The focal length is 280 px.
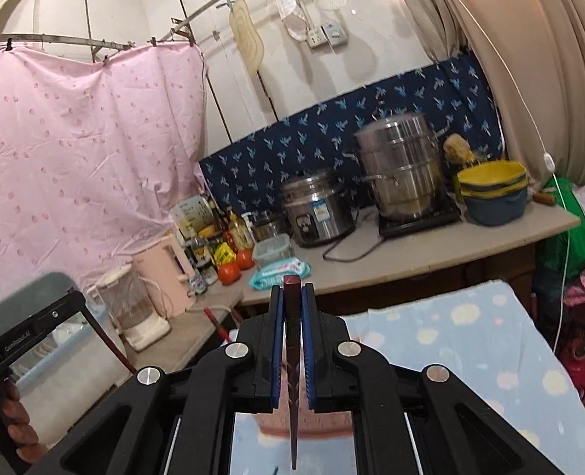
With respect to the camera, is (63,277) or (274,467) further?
(63,277)

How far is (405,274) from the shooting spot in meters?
0.69

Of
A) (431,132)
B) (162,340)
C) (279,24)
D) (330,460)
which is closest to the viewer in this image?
(330,460)

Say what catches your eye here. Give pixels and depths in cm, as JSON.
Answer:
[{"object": "rice cooker", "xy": [319, 207], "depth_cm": 102.0}, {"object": "counter", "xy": [430, 255], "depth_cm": 70.5}, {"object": "steel steamer pot", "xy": [402, 168], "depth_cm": 80.3}, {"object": "pink kettle", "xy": [163, 278], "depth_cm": 82.6}]

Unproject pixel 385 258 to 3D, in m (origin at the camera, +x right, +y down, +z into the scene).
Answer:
(0.268, 0.061, 0.794)

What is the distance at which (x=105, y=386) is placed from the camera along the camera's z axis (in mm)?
492

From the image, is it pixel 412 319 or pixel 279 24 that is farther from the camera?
pixel 279 24

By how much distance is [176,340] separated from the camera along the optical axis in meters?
0.69

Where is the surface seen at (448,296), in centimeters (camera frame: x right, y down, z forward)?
(34.2, 13.4, 55.4)

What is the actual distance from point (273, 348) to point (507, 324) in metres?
0.53

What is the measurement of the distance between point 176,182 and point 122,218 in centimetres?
40.0

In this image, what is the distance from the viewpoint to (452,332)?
0.45 m

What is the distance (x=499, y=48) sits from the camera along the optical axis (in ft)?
2.24

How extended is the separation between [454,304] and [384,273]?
229mm

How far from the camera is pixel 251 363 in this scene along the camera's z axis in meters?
0.07

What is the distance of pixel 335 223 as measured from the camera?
41.34 inches

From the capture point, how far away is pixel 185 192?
4.428 ft

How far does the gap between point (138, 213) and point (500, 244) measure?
1226 mm
